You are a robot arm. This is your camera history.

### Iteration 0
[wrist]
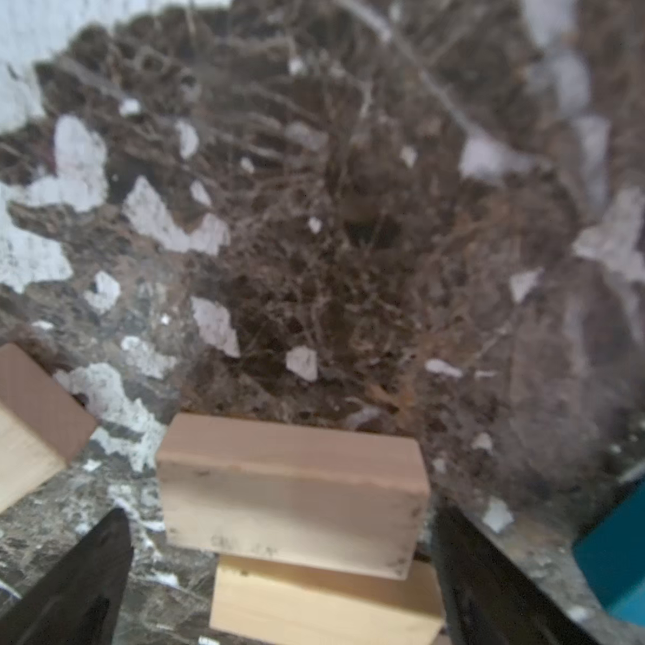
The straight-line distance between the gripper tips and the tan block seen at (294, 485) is 24 mm.

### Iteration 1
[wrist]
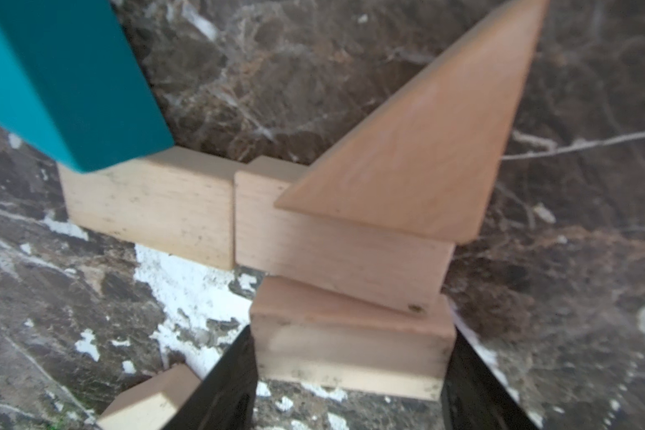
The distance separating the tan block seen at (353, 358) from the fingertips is 12 mm.

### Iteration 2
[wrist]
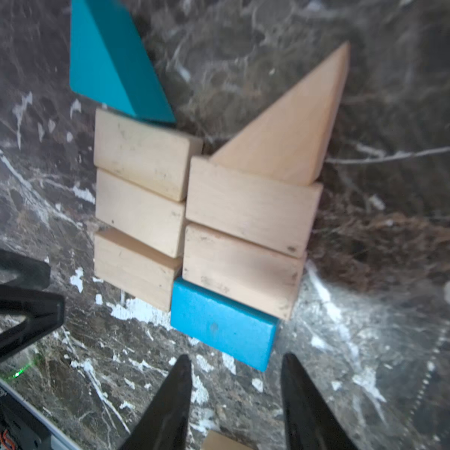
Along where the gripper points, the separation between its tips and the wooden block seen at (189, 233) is 52 mm.
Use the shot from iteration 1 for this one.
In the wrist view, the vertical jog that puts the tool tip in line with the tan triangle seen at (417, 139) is 72 mm up.
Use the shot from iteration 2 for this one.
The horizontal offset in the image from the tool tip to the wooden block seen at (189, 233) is 24 mm to the left.
